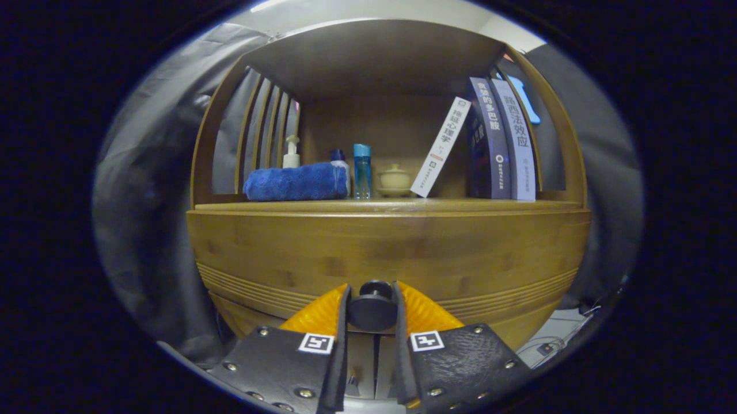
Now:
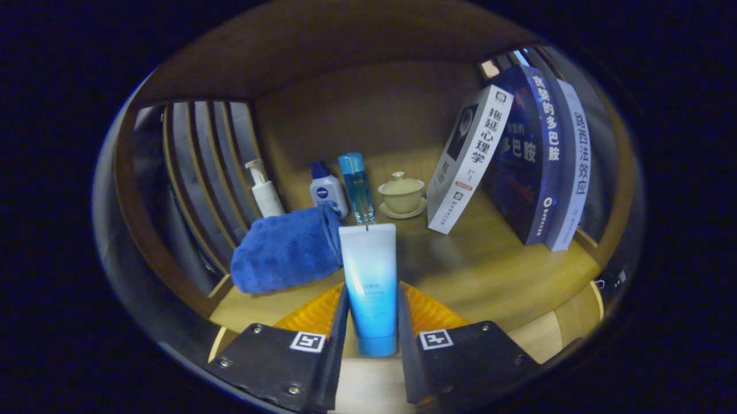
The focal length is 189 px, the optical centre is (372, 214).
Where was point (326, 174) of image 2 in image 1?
[341, 160]
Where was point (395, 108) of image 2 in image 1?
[401, 127]
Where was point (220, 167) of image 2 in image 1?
[271, 130]
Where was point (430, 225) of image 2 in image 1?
[412, 188]
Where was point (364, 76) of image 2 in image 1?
[384, 103]
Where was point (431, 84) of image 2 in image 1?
[429, 113]
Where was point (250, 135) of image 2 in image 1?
[294, 127]
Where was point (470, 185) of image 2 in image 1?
[441, 156]
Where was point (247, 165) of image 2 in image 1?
[287, 139]
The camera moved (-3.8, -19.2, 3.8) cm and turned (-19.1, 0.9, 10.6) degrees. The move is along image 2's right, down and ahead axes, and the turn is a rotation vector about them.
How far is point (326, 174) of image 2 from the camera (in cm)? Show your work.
Match in image 1: (341, 160)
Lens distortion: too large to triangulate
Estimated depth ≈ 33.8 cm
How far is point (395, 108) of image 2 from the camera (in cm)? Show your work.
Match in image 1: (401, 127)
Lens distortion: too large to triangulate
Estimated depth ≈ 32.0 cm
